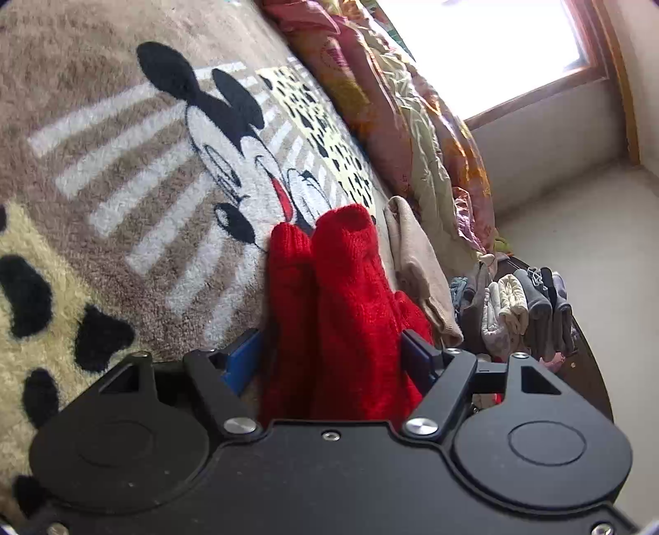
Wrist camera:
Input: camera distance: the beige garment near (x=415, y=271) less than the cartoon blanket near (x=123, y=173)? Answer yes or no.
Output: No.
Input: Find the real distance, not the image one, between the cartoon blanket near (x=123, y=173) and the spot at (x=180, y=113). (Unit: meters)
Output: 0.074 m.
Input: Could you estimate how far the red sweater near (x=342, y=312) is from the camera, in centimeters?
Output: 14.1 cm.
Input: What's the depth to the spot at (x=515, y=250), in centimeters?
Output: 179.0 cm.
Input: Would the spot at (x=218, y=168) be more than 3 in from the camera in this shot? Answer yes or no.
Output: Yes.
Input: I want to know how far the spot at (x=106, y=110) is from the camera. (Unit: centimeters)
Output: 10.8 cm.
